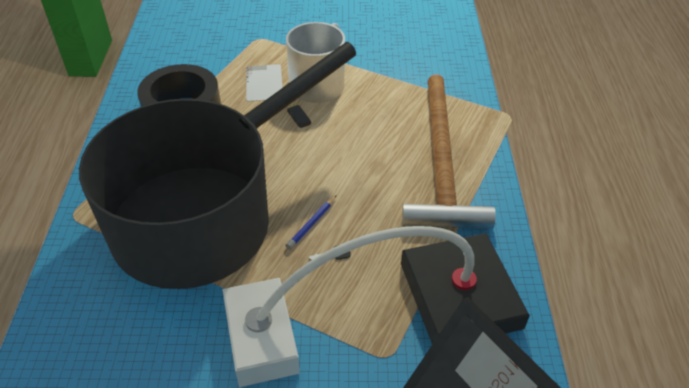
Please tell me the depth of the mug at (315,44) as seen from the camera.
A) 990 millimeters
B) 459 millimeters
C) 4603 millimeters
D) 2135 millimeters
A
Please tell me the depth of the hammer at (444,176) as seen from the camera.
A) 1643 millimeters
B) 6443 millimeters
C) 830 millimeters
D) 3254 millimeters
C
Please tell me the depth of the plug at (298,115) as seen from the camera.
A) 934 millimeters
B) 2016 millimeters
A
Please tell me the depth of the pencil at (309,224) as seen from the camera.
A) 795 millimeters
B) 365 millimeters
A
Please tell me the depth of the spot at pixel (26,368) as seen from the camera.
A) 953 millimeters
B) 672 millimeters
B
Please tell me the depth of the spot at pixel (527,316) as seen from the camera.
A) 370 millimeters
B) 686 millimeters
B
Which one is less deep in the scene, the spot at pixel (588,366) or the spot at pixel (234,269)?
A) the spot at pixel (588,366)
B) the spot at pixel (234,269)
B
